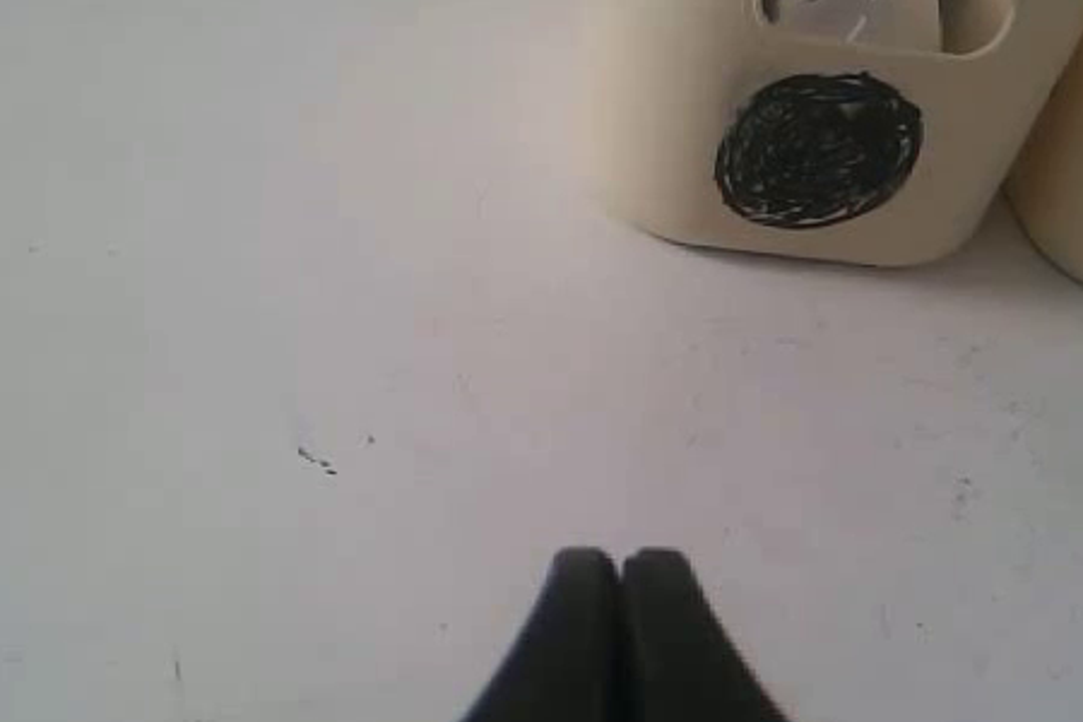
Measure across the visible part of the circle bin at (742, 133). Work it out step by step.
Physical span ≈ 15.6 cm
Edge pixels: (586, 30), (1081, 30)
Span in pixels = 1081 − 586 = 495 px
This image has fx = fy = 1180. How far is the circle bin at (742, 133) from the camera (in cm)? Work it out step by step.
Distance = focal length × physical span / span in pixels = 1180 × 15.6 / 495 = 37.2 cm
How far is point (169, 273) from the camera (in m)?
0.361
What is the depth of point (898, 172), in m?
0.394
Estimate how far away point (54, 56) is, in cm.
45.3
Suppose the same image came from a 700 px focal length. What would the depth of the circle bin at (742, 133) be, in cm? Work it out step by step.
Distance = focal length × physical span / span in pixels = 700 × 15.6 / 495 = 22.1 cm
